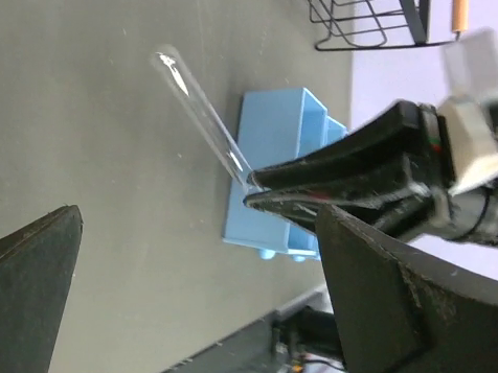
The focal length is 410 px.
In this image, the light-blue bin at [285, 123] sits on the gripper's right.
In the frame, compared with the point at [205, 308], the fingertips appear higher.
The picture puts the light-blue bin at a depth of 41.7 cm.
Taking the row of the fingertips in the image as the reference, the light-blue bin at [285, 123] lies above it.
